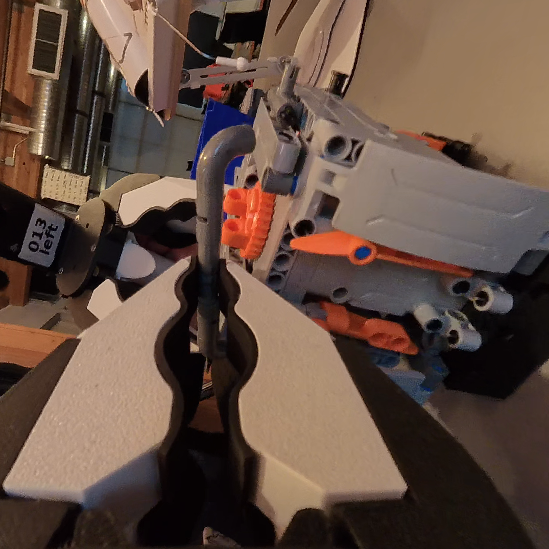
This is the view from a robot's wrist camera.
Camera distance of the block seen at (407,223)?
11.7 cm.
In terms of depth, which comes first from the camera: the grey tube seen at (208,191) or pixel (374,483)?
Pixel (374,483).
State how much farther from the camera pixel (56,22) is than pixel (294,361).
408.3 cm.
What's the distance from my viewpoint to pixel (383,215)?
11.6 cm.
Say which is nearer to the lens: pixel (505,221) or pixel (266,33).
Pixel (505,221).
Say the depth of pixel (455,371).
15.9 cm.
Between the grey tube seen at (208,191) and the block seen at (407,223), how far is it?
5.3 cm.
